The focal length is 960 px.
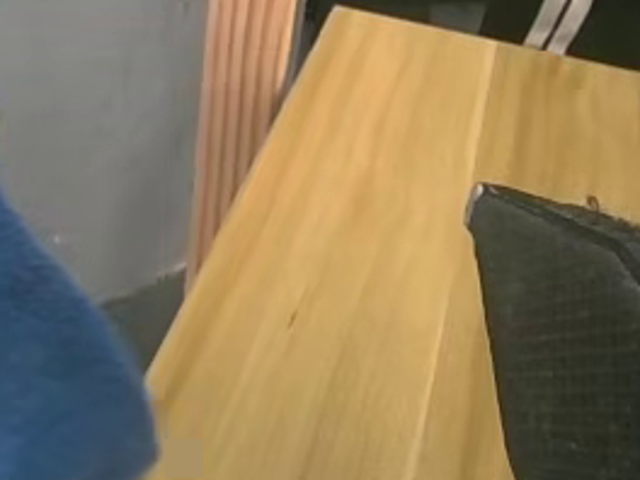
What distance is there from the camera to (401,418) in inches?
15.17

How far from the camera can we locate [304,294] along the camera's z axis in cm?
43.7

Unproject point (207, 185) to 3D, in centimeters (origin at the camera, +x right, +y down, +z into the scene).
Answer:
(-7.5, -3.6, 64.4)

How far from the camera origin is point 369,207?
0.492 m

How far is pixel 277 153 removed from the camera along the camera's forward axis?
1.741ft

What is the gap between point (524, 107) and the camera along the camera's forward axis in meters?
0.560

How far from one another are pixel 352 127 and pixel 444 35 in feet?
0.386

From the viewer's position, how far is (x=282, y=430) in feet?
1.238

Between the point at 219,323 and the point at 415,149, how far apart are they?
6.66 inches

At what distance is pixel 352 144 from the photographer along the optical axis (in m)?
0.538

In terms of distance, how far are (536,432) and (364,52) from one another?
542 mm

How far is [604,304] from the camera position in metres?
0.083

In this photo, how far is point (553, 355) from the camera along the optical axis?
3.59 inches

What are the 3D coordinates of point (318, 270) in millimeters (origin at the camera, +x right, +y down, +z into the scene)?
(-1, 13, 451)

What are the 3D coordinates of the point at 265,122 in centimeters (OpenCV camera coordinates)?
(-3.4, -7.3, 59.9)

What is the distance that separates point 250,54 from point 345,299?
0.649 ft

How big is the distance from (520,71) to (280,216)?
0.640 feet

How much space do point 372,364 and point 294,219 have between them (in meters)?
0.103
